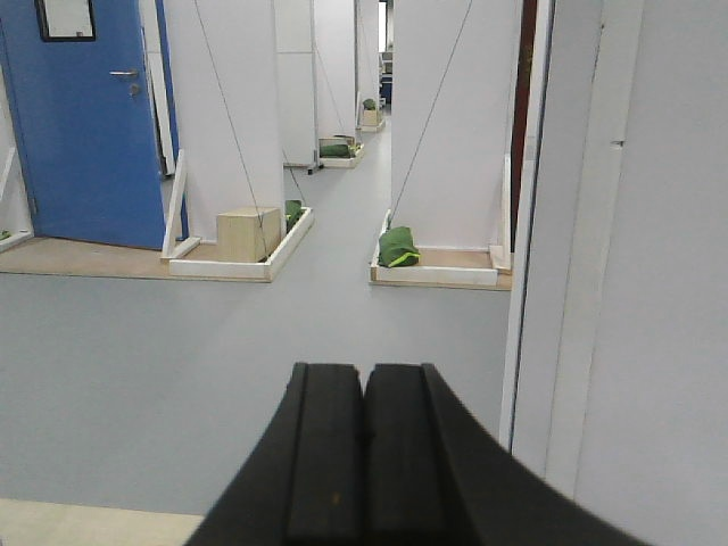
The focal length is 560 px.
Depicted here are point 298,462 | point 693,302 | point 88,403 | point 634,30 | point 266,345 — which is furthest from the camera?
point 266,345

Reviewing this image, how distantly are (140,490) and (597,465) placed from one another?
1.24 meters

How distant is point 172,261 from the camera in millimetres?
2785

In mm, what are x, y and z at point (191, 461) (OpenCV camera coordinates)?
(-452, 560, 1541)

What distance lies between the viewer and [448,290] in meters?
2.60

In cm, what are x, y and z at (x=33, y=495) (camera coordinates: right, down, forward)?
(-81.4, 60.3, 142.6)

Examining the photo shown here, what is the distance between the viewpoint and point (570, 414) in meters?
0.53

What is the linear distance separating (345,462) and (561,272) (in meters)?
0.43

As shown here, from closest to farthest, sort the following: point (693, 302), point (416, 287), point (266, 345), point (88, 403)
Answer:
point (693, 302), point (88, 403), point (266, 345), point (416, 287)

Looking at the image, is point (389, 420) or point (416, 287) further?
point (416, 287)

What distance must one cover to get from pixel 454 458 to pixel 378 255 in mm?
2720

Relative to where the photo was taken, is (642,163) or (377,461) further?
(642,163)

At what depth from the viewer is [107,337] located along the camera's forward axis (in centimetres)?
220.8

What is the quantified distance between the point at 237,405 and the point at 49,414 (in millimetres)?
565

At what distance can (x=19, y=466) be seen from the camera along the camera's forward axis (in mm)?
1525

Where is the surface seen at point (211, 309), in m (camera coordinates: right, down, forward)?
(-0.632, 0.234, 2.420)

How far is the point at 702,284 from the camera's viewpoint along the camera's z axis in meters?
0.49

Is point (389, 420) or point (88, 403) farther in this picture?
point (88, 403)

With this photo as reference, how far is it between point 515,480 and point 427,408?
2.2 cm

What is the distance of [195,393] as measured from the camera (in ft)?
6.04

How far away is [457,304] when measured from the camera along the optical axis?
246.9cm

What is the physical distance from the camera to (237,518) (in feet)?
0.24
